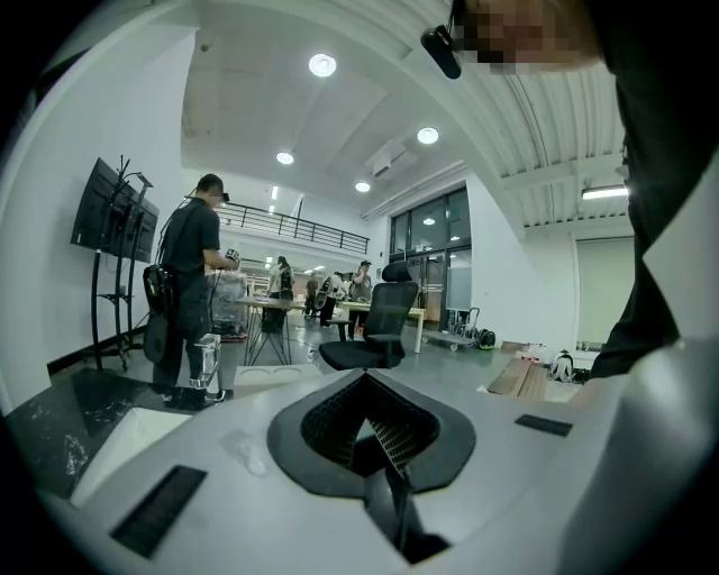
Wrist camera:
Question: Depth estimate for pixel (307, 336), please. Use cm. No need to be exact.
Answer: 303 centimeters

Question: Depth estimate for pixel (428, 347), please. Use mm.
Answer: 3043 millimeters

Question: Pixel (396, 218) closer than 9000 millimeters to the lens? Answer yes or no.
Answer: yes

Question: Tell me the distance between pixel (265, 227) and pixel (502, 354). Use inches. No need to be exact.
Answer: 278 inches

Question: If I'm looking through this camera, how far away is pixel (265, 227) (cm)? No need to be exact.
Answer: 490 centimeters

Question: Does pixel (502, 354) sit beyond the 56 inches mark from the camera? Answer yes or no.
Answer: yes

